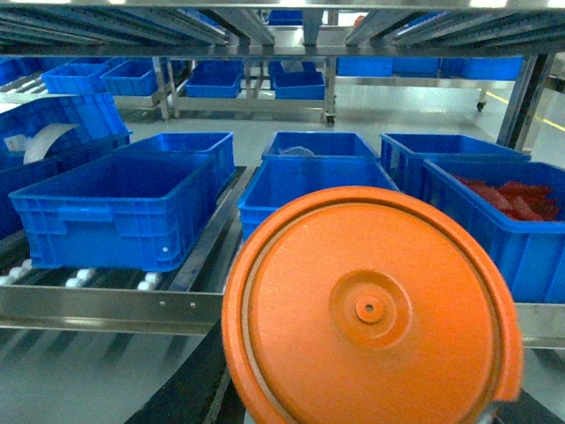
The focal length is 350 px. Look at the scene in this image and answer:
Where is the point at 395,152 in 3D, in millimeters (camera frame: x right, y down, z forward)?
(363, -233, 1213)

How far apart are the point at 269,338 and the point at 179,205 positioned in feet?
2.374

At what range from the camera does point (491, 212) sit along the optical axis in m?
0.626

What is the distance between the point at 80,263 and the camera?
0.738 metres

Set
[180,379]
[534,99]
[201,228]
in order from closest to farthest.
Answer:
1. [180,379]
2. [201,228]
3. [534,99]

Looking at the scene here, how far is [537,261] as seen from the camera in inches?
24.92

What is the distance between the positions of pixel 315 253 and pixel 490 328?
0.036 m

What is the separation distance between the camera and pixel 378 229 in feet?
0.223

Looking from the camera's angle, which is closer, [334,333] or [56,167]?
[334,333]

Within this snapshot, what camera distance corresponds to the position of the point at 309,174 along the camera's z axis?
1026 mm

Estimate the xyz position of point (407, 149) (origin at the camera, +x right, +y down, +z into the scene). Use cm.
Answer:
(36.5, -21.9, 109.3)

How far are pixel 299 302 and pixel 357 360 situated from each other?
1.5 cm

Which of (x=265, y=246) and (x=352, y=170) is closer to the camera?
(x=265, y=246)

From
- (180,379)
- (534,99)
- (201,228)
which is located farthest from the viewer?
(534,99)

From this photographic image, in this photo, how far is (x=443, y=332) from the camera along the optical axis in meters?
0.066

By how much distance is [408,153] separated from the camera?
1062mm

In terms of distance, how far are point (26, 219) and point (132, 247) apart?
21.1cm

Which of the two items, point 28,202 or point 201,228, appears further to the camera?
point 201,228

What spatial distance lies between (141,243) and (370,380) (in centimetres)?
71.3

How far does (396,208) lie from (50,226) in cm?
80.0

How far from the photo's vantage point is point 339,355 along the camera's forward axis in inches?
2.59

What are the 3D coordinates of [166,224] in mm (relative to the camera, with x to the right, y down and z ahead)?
(-242, 9, 699)

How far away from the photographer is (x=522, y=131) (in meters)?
1.199
